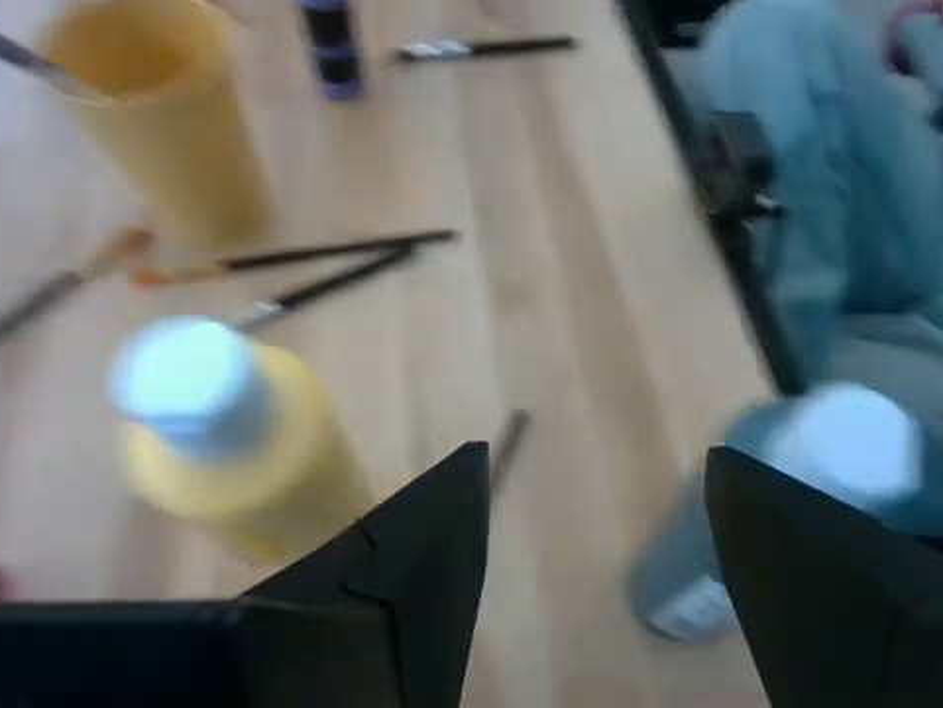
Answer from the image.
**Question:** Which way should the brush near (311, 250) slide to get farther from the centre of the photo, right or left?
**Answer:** left

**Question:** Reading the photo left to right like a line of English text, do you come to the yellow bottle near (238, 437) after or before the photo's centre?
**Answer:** before

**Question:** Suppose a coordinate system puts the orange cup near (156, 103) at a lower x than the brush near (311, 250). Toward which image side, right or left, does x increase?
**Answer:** right

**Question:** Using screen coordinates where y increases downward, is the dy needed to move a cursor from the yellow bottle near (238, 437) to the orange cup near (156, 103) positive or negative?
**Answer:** negative

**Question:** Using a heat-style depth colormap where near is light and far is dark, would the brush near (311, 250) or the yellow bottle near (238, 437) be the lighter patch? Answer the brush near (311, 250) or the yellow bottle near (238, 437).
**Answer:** the yellow bottle

